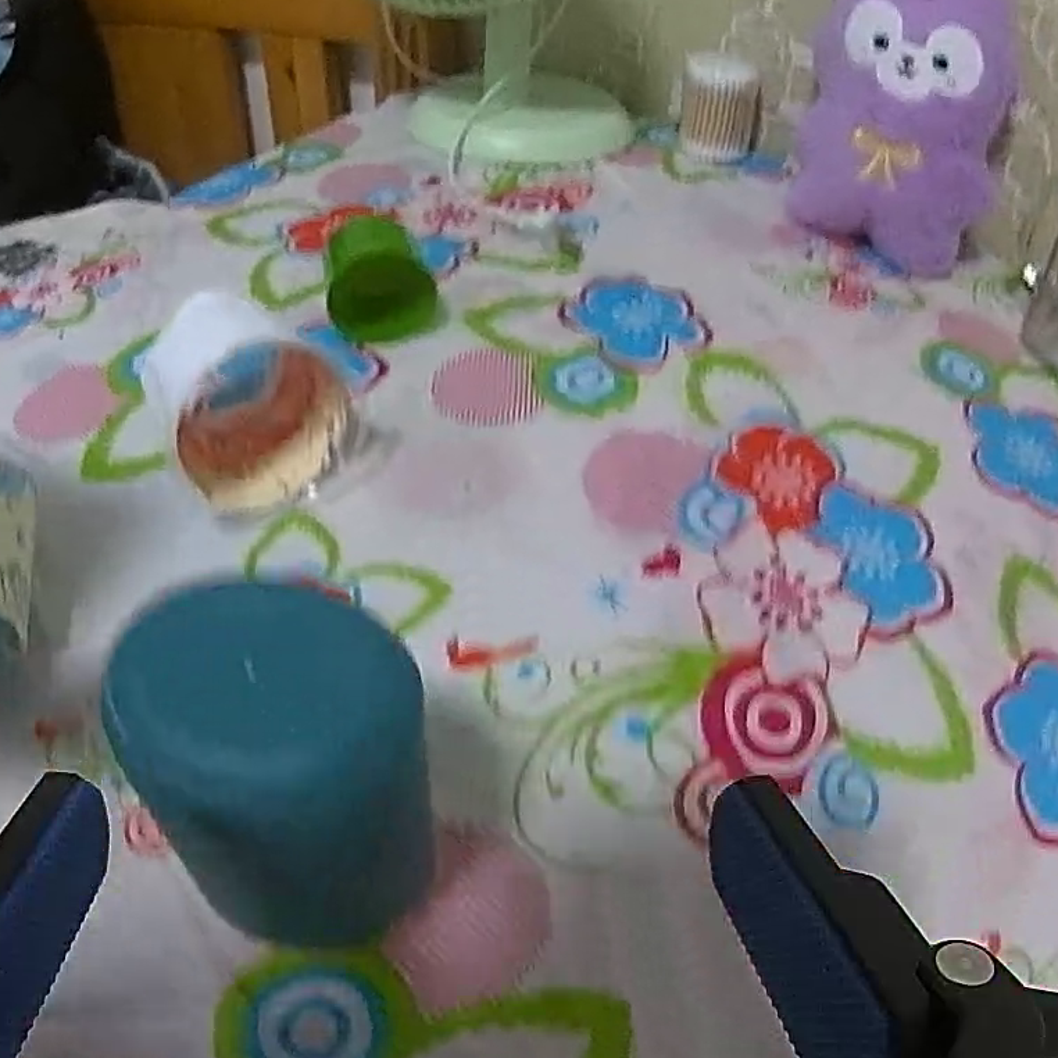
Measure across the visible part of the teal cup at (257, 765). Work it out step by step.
True span: about 5.8 cm
Endpoints: (123, 775), (427, 753)
Span in pixels = sqrt((427 - 123)^2 + (775 - 753)^2) = 305 px
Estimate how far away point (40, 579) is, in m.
0.317
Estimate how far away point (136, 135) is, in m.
1.023
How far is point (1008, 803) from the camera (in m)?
0.234
